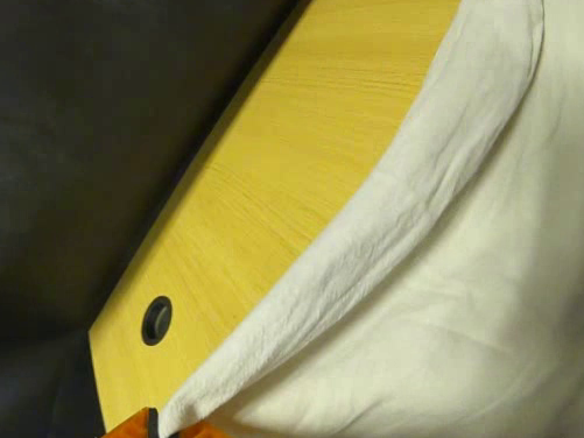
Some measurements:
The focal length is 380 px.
lens-to-point at 110,12 distance: 0.319 m.
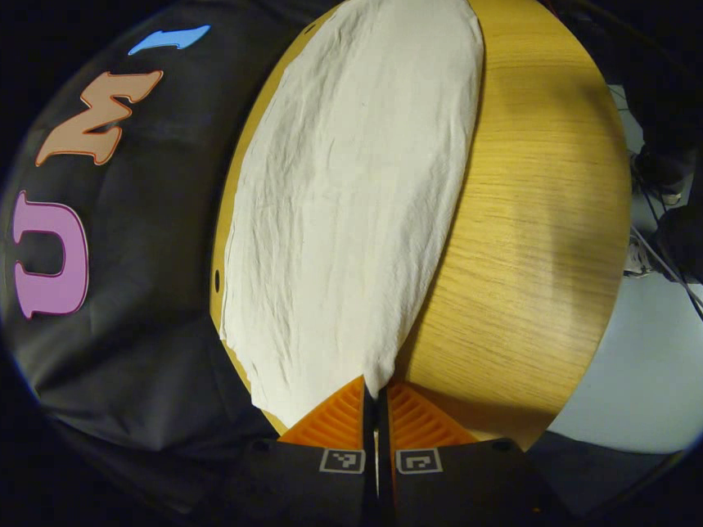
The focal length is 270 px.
lens-to-point at 393,180 distance: 0.131 m.
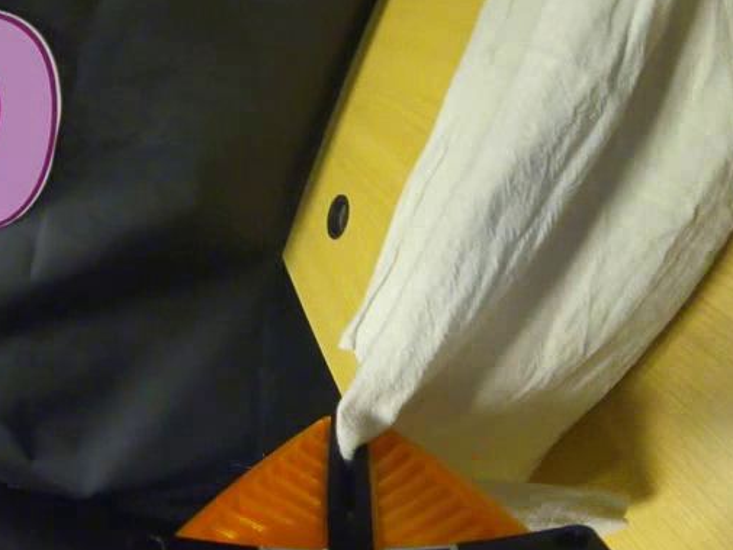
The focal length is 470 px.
lens-to-point at 13,211 distance: 0.455 m.
